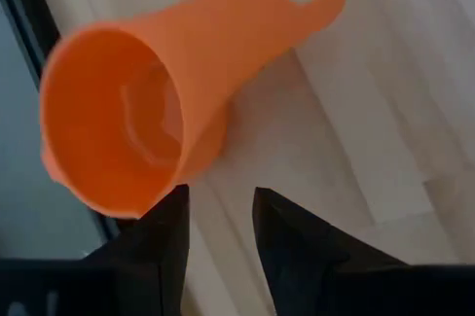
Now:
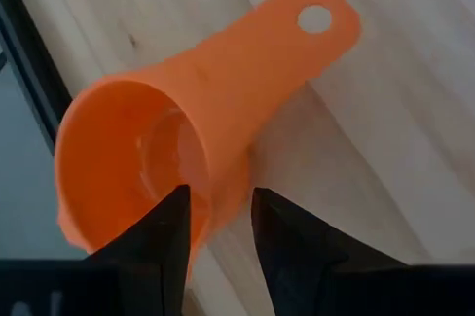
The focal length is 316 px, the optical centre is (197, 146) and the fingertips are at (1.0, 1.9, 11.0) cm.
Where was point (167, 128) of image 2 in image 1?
[153, 80]
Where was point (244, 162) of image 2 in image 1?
[222, 116]
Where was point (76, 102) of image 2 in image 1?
[62, 44]
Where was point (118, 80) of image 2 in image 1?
[106, 28]
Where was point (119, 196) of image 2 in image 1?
[102, 138]
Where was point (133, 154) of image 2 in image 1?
[118, 98]
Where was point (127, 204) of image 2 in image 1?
[112, 149]
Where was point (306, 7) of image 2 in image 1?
out of view
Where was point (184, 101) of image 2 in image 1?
[169, 60]
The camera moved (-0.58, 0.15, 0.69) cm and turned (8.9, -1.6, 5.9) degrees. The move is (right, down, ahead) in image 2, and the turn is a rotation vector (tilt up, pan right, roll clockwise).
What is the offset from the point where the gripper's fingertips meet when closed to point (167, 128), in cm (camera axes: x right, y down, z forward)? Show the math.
Match in image 1: (153, 80)
Lens distortion: small
Without the rotation = (153, 80) rotated by (-8.9, 1.6, -5.9) degrees = (159, 134)
Shift in x = 159 - 167 = -8 px, too small to triangulate
Depth ≈ 16.3 cm
Right of the camera = (x - centre x) · depth / focal length = (167 - 197) · 16.3 / 316 = -1.5 cm
Down from the camera = (y - centre y) · depth / focal length = (128 - 146) · 16.3 / 316 = -0.9 cm
From the fingertips = (right, down, depth) - fingertips = (-1.5, -0.9, 16.3) - (1.0, 1.9, 11.0) = (-2.5, -2.8, 5.3) cm
Between the fingers? no
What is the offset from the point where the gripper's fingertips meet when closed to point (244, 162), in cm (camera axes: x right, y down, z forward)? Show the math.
Match in image 1: (222, 116)
Lens distortion: small
Without the rotation = (222, 116) rotated by (-8.9, 1.6, -5.9) degrees = (230, 162)
Shift in x = 230 - 244 = -14 px
Pixels from centre = 230 - 197 = 33 px
Depth = (focal length · move right - pixels from centre · move ahead) / shift = (316 · (-0.58) - 33 · 0.69) / (-14) = (-183.28 - 22.77) / (-14) = -206.05 / (-14) = 14.7 cm
Right of the camera = (x - centre x) · depth / focal length = (244 - 197) · 14.7 / 316 = 2.2 cm
Down from the camera = (y - centre y) · depth / focal length = (162 - 146) · 14.7 / 316 = 0.7 cm
From the fingertips = (right, down, depth) - fingertips = (2.2, 0.7, 14.7) - (1.0, 1.9, 11.0) = (1.2, -1.2, 3.7) cm
Between the fingers? no
